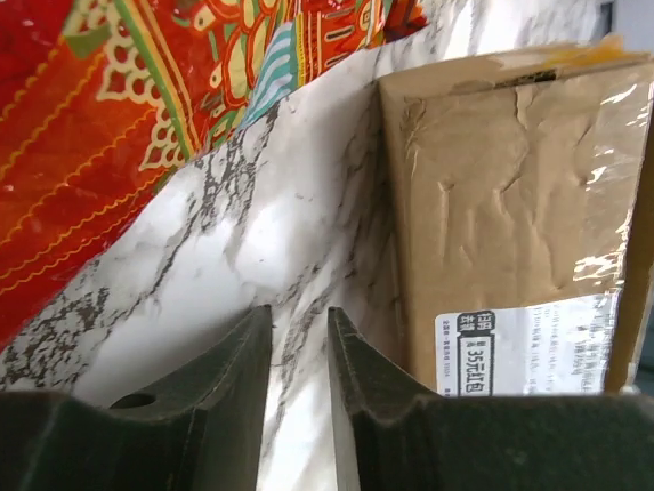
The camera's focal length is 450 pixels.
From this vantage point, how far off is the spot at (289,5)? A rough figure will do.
About 0.09 m
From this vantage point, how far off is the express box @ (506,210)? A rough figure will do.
About 0.15 m
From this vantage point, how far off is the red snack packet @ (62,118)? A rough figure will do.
About 0.05 m
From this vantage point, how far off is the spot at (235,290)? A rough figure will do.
About 0.14 m
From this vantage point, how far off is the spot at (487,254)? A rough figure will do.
About 0.16 m
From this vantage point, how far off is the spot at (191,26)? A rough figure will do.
About 0.07 m
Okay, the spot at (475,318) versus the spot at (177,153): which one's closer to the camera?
The spot at (177,153)
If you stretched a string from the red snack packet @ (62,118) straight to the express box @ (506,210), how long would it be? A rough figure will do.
About 0.13 m
